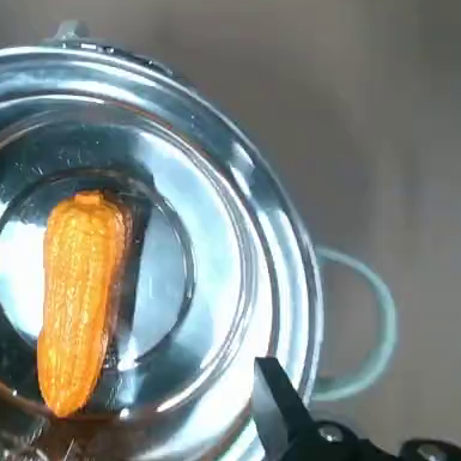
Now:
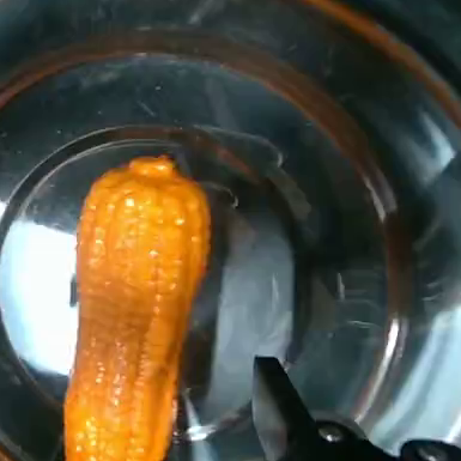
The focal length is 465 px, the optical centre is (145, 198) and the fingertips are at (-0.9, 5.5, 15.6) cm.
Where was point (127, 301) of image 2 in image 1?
[71, 278]
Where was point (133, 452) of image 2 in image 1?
[78, 368]
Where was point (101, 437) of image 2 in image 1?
[58, 360]
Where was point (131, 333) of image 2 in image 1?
[75, 297]
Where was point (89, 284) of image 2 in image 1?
[50, 269]
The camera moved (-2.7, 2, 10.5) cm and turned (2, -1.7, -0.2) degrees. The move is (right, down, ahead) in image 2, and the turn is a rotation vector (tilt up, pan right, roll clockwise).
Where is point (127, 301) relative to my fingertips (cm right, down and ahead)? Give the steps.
Same point in image 1: (71, 278)
Lens distortion: small
Corrected for the turn = (71, 278) rotated by (-2, 1.7, 0.2) degrees = (84, 294)
Disparity in x = 84 - 127 = -43 px
Pixels from centre = 84 - 145 = -61 px
Depth = (focal length * move right - pixels from centre * move ahead) / disparity = (465 * (-2.7) - (-61) * 10.5) / (-43) = (-1255.5 - (-640.5)) / (-43) = -615 / (-43) = 14.3 cm
Right of the camera = (x - centre x) * depth / focal length = (127 - 145) * 14.3 / 465 = -0.6 cm
Down from the camera = (y - centre y) * depth / focal length = (301 - 198) * 14.3 / 465 = 3.2 cm
From the fingertips = (right, down, depth) - fingertips = (-0.6, 3.2, 14.3) - (-0.9, 5.5, 15.6) = (0.3, -2.3, -1.3) cm
Is that point where the fingertips would close? no
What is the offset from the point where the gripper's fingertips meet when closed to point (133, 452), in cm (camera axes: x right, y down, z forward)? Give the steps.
Same point in image 1: (78, 368)
Lens distortion: small
Corrected for the turn = (78, 368) rotated by (-2, 1.7, 0.2) degrees = (91, 386)
Disparity in y = 386 - 452 = -66 px
Pixels from centre = 386 - 198 = 188 px
Depth = (focal length * move down - pixels from centre * move ahead) / disparity = (465 * 2 - 188 * 10.5) / (-66) = (930 - 1974) / (-66) = -1044 / (-66) = 15.8 cm
Right of the camera = (x - centre x) * depth / focal length = (133 - 145) * 15.8 / 465 = -0.4 cm
Down from the camera = (y - centre y) * depth / focal length = (452 - 198) * 15.8 / 465 = 8.6 cm
From the fingertips = (right, down, depth) - fingertips = (-0.4, 8.6, 15.8) - (-0.9, 5.5, 15.6) = (0.5, 3.1, 0.2) cm
Is that point where the fingertips would close? no
